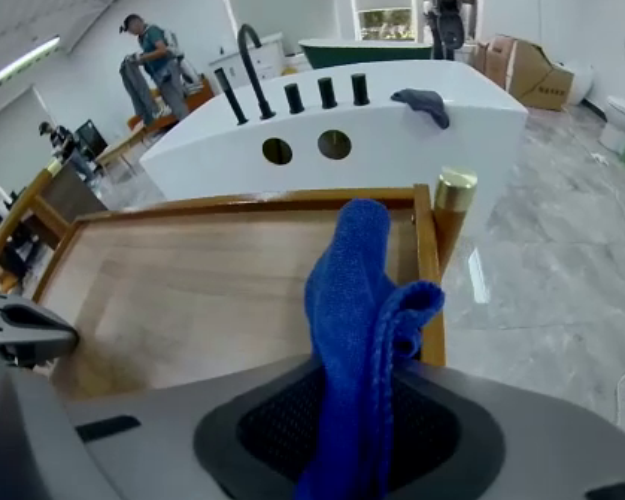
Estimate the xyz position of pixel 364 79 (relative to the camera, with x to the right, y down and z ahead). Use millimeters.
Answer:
(124, -462, 516)

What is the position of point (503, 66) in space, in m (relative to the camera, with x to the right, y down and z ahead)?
(1.728, -1.800, 1.316)

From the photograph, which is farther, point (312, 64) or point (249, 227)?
point (312, 64)

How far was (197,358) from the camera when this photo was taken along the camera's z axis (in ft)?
0.470

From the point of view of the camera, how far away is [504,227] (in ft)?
2.605

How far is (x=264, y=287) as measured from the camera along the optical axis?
0.514 ft

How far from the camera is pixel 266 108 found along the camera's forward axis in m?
0.659

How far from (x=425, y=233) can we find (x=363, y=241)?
5.2 centimetres

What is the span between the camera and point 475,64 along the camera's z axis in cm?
183.8

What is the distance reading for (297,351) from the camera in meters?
0.124

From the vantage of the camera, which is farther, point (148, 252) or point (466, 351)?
point (466, 351)

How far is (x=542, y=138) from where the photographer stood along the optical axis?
109.2 centimetres

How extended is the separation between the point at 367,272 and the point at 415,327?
33 millimetres

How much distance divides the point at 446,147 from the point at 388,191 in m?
0.591

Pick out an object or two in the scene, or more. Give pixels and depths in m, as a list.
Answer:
- blue cloth [358, 345]: 0.089 m

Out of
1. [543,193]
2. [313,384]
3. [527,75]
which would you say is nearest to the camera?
[313,384]

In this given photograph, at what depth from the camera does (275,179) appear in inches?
33.35

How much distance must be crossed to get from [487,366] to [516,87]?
2.467 meters
